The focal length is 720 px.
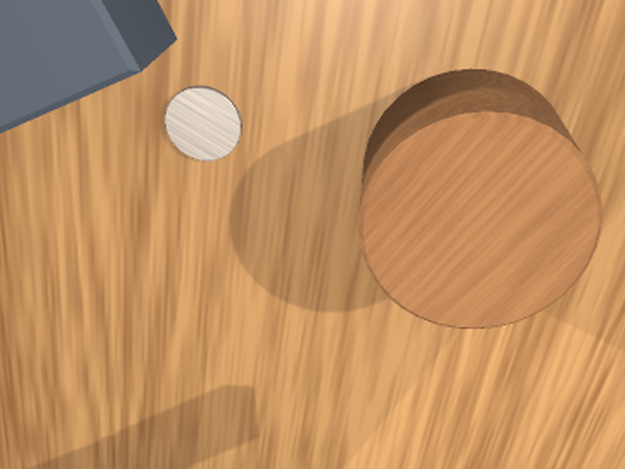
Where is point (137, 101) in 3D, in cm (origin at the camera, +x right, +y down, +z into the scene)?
(-4.5, -3.4, 19.3)

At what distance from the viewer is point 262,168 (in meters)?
0.198

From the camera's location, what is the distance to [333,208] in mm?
201

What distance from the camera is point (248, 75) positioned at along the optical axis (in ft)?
0.613

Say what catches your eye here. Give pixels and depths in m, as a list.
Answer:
- coin (203, 123): 0.192 m
- cylinder (476, 201): 0.157 m

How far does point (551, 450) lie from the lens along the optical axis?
0.771 ft

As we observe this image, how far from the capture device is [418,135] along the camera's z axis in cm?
15.2

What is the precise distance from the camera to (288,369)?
229 millimetres

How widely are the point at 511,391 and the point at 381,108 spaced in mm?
102

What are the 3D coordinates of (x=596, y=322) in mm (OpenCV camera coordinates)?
(85, 26, 210)

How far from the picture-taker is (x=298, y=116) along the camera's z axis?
19.0 centimetres

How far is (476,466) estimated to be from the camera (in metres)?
0.241
